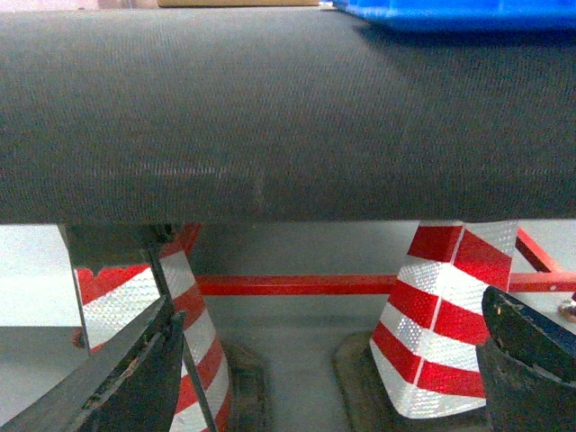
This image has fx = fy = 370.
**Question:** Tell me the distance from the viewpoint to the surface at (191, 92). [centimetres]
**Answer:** 13.9

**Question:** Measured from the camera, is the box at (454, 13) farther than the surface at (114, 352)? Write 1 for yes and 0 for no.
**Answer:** 1

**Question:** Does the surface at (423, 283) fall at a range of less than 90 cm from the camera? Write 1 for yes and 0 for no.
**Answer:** 1

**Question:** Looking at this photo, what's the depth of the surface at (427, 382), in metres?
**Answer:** 0.658

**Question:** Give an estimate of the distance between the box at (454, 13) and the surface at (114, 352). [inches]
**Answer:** 5.7

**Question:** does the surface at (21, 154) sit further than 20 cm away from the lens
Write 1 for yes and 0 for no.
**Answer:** 0

